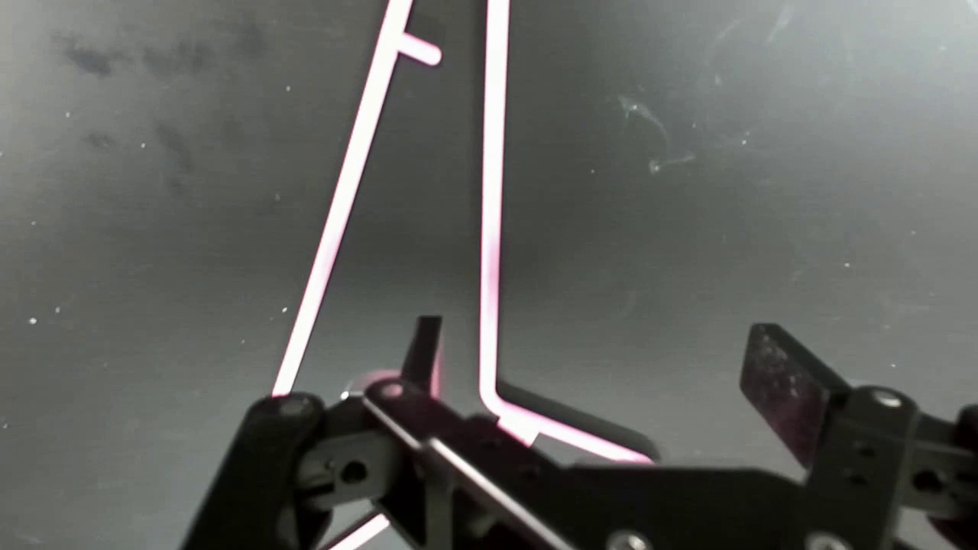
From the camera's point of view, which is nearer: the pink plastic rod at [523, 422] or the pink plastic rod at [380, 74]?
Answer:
The pink plastic rod at [380, 74], I think.
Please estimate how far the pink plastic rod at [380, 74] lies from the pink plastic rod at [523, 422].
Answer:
Looks like 6.6 in.
